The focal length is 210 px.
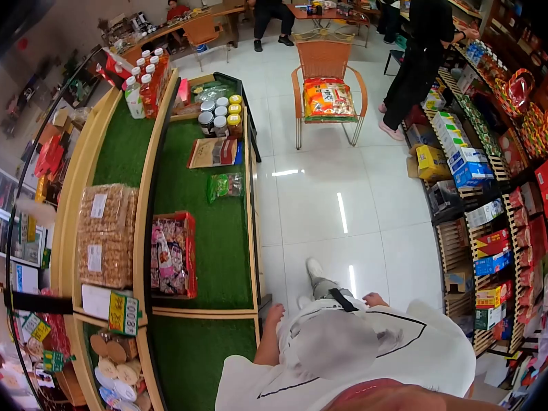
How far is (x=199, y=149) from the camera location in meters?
1.107

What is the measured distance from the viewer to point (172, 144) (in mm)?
1178

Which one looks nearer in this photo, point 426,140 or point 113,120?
point 113,120

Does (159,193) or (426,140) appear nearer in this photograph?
(159,193)

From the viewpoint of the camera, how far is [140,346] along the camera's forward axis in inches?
17.21

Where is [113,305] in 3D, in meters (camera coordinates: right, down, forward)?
(-0.432, 0.269, 0.393)

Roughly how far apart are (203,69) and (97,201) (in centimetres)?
287.0

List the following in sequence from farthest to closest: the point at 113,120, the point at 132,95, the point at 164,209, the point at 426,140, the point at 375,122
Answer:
the point at 375,122 → the point at 426,140 → the point at 164,209 → the point at 113,120 → the point at 132,95

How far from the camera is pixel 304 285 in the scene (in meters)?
1.435

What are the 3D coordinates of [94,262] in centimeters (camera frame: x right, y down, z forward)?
(-53.6, 16.9, 43.8)

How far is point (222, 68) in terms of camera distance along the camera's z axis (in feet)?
7.953

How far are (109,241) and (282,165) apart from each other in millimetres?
1527

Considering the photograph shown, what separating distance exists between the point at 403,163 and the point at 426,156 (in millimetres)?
266

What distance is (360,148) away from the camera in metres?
1.782

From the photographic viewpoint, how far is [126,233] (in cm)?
52.6

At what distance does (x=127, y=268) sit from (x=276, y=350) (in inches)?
20.20

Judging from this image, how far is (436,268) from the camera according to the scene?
1.326 meters

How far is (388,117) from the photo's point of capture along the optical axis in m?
1.636

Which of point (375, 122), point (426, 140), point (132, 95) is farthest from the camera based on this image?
point (375, 122)

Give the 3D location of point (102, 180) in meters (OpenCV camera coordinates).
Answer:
(-0.701, -0.103, 0.643)

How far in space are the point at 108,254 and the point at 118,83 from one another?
93.0cm

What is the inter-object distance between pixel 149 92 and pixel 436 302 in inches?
91.64
